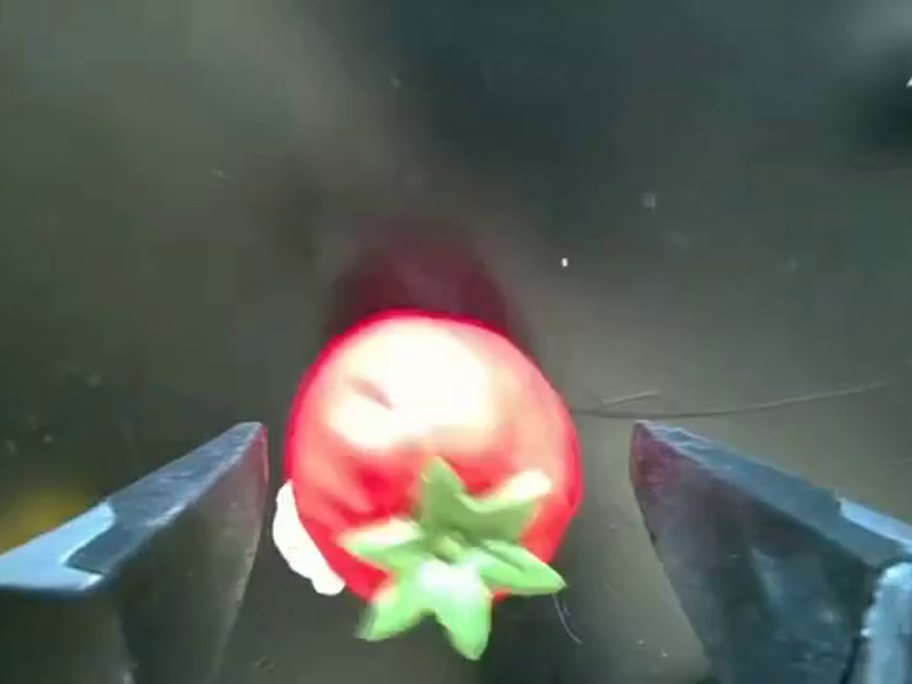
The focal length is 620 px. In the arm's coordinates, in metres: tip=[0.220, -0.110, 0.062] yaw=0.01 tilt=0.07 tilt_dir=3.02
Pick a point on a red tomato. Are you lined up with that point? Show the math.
Red tomato: at (436, 474)
Where the gripper would land: (457, 404)
Offset right in the picture ≈ -0.004 m
Offset up in the picture ≈ -0.010 m
Picture right, in the arm's axes = (cos(yaw), sin(yaw)) = (cos(0.01), sin(0.01)) = (1.000, 0.010)
Picture up, in the arm's axes = (-sin(yaw), cos(yaw)) = (-0.010, 1.000)
Move = offset right · picture right + offset up · picture up = -0.004 · (1.000, 0.010) + (-0.010) · (-0.010, 1.000) = (-0.004, -0.010) m
Goal = tip + move = (0.220, -0.110) + (-0.004, -0.010) = (0.216, -0.120) m
Length of the move = √((-0.004)² + (-0.010)²) = 0.011 m
Lined up (within 0.02 m)? 0.011 < 0.02, so yes
